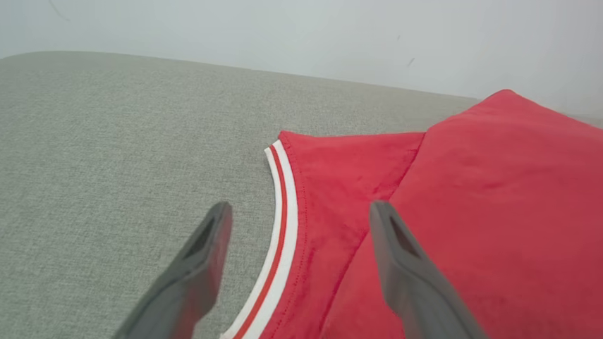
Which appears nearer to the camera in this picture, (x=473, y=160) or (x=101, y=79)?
(x=473, y=160)

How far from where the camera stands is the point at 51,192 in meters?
0.215

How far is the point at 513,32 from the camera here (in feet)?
1.951

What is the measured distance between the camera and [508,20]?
585mm

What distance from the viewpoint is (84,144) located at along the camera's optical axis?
259mm

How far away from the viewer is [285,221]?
213 mm

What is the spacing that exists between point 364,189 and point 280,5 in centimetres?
43.6

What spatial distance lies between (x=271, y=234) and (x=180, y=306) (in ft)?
0.444

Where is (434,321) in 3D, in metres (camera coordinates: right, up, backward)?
(0.028, -0.032, -0.068)

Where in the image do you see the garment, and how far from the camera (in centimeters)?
(515, 216), 21.1 centimeters

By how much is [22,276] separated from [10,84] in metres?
0.271

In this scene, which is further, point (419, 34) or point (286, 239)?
point (419, 34)

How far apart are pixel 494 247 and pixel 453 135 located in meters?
0.103

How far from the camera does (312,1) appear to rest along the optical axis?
0.562m

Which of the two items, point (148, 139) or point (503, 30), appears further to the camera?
point (503, 30)

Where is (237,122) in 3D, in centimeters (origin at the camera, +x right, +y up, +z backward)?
(-5.6, 4.2, -30.8)

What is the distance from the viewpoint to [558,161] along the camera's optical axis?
0.830ft

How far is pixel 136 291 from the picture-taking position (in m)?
0.171
